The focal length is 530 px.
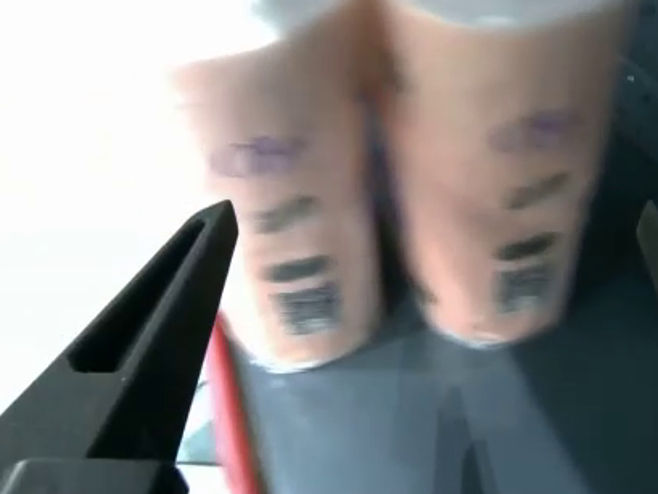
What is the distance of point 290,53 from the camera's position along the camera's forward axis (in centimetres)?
14.7

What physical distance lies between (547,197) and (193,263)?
0.457ft

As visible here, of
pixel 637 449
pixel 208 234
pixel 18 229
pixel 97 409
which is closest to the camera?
pixel 97 409

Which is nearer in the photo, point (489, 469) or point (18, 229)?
point (489, 469)

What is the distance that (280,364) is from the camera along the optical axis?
28.2 cm

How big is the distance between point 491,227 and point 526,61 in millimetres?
74

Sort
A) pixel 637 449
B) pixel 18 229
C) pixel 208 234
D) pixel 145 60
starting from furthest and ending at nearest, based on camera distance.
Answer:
pixel 18 229, pixel 637 449, pixel 145 60, pixel 208 234

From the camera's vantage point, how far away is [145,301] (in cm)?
9.6

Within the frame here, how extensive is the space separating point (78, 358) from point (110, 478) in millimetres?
24

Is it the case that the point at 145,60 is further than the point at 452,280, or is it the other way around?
the point at 452,280

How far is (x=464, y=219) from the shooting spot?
0.675ft

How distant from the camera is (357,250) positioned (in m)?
0.233

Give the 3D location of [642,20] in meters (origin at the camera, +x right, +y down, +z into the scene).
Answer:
(0.204, -0.149, 0.318)

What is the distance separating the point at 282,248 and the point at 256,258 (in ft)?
0.037

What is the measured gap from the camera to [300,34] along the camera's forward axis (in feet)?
0.476

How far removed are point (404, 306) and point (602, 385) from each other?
11.0cm

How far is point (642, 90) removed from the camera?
1.104ft

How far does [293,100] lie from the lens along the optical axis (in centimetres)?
15.9

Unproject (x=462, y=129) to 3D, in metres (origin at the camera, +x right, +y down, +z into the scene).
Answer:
(0.044, -0.039, 0.169)

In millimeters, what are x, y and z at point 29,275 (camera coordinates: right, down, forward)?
(-827, 80, 1582)

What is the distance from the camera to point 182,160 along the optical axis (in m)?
0.174

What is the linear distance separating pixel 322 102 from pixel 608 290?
209mm

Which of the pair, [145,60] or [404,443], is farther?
[404,443]
